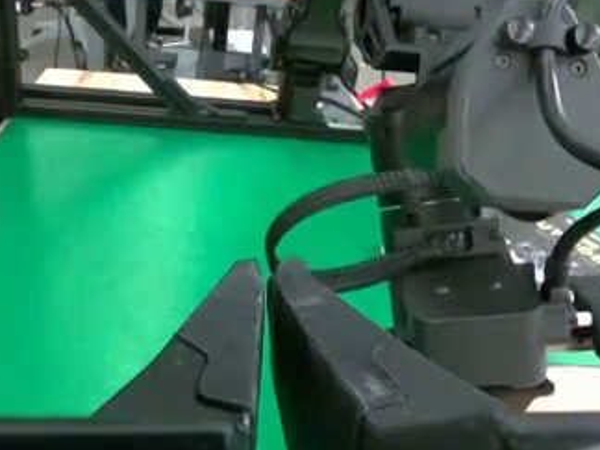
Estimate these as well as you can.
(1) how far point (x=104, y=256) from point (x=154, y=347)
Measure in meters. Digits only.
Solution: 0.112
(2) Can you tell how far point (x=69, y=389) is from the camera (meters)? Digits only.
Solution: 0.372
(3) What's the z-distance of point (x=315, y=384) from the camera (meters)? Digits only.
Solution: 0.073
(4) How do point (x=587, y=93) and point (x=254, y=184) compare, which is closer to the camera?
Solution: point (x=587, y=93)
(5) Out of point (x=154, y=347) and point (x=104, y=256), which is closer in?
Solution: point (x=154, y=347)
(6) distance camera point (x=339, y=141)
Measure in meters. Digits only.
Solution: 0.733
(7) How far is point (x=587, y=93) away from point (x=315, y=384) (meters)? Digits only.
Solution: 0.181
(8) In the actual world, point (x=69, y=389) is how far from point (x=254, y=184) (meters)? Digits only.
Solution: 0.304
